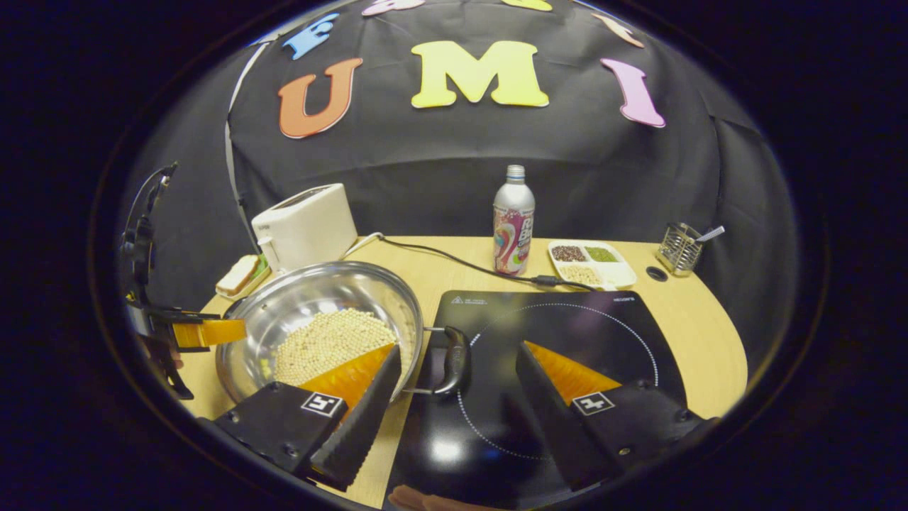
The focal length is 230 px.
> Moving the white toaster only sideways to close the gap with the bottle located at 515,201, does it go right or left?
right
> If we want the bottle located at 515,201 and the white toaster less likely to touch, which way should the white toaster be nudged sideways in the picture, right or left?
left
